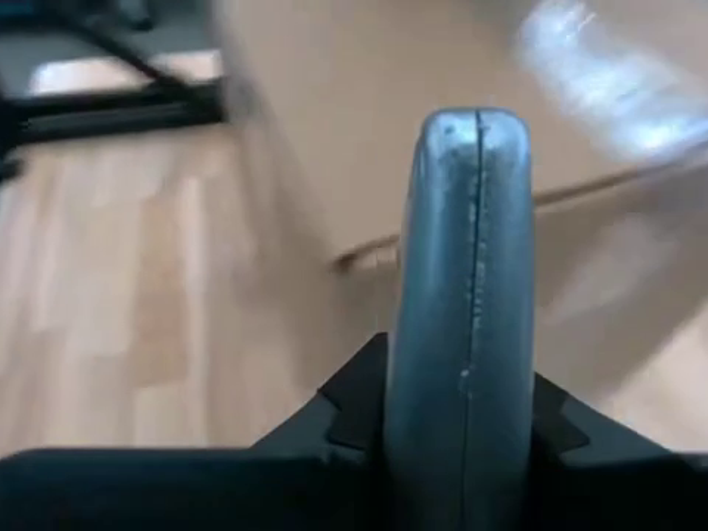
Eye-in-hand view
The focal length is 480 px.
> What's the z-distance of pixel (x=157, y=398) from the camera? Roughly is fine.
The distance between the lens and pixel (x=157, y=398) is 0.38 m.
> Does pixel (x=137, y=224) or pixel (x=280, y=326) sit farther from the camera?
Looking at pixel (x=137, y=224) and pixel (x=280, y=326), the one further back is pixel (x=137, y=224).
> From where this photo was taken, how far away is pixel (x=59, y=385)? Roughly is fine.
In this image, the depth of pixel (x=59, y=385) is roughly 0.39 m.
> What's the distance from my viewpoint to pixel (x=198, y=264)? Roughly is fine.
The distance between the lens and pixel (x=198, y=264) is 0.47 m.
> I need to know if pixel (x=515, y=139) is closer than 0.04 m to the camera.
No.
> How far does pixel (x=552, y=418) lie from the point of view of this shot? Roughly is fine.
Seen from the camera, pixel (x=552, y=418) lies at a depth of 0.06 m.
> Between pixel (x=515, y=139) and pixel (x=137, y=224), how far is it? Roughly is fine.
The estimated distance from pixel (x=515, y=139) to pixel (x=137, y=224) is 0.50 m.
